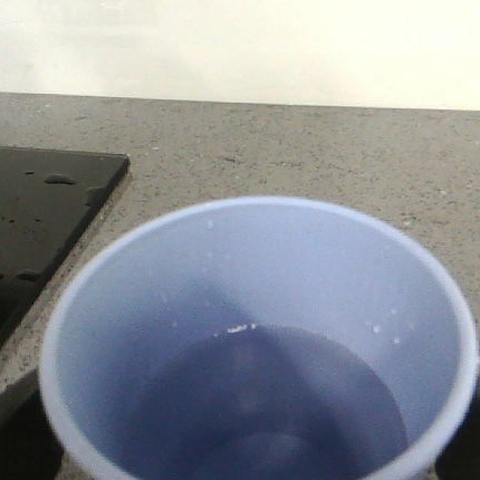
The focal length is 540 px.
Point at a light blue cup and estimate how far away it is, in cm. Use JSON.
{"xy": [245, 265], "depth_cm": 14.9}
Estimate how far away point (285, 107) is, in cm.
42.7
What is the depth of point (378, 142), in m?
0.378
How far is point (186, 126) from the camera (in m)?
0.407
